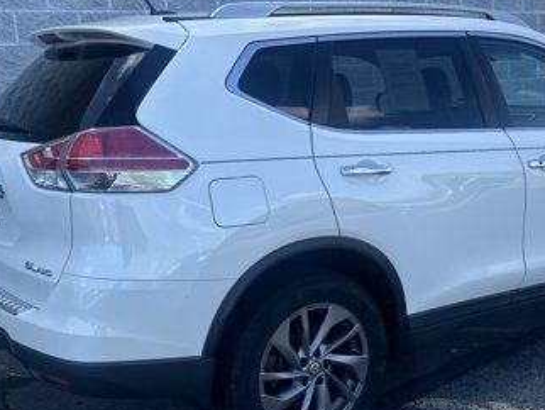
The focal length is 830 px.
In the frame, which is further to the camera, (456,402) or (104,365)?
(456,402)

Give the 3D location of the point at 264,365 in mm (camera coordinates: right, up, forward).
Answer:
(-31, -645, 3349)

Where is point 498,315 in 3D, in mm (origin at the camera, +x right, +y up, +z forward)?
(1103, -540, 4035)

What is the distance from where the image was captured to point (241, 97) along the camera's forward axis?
325cm

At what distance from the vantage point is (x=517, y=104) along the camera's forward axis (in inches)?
164

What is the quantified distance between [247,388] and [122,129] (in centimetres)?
112

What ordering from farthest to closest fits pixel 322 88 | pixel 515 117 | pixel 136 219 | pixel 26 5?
pixel 26 5 > pixel 515 117 > pixel 322 88 > pixel 136 219

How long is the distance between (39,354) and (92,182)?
69cm

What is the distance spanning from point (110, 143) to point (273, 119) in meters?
0.67

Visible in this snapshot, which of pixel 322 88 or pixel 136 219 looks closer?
pixel 136 219

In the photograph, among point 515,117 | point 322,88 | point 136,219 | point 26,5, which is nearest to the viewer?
point 136,219

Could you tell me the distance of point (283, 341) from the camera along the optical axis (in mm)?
3368

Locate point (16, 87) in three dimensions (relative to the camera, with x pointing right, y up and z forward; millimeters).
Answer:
(-1153, 530, 3713)

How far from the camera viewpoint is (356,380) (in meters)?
3.61

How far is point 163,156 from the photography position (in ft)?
9.88

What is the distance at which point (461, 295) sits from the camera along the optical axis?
3.85 m

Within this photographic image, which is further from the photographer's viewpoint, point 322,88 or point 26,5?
point 26,5

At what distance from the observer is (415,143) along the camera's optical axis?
3.66m

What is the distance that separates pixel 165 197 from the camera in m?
2.99

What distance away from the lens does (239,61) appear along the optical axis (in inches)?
130

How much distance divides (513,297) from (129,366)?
2.00m

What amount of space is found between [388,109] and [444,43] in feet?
1.83

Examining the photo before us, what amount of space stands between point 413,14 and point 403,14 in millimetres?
78
